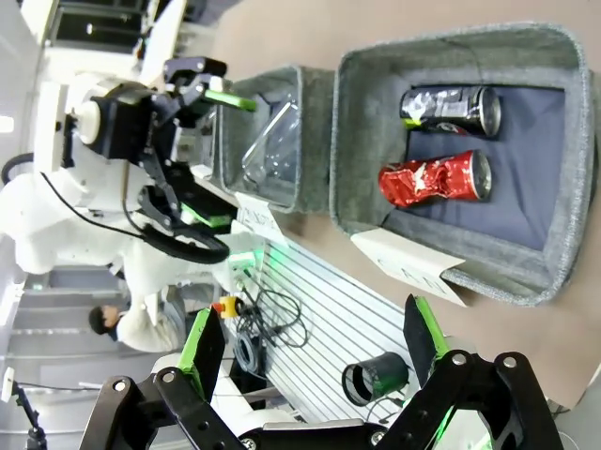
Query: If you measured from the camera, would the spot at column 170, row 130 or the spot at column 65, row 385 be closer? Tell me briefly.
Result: It looks like the spot at column 170, row 130 is nearer.
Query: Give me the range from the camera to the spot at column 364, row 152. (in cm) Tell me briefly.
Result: It's roughly 43.2 cm from the lens.
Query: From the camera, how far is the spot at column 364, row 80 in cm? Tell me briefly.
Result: Maybe 39.6 cm.
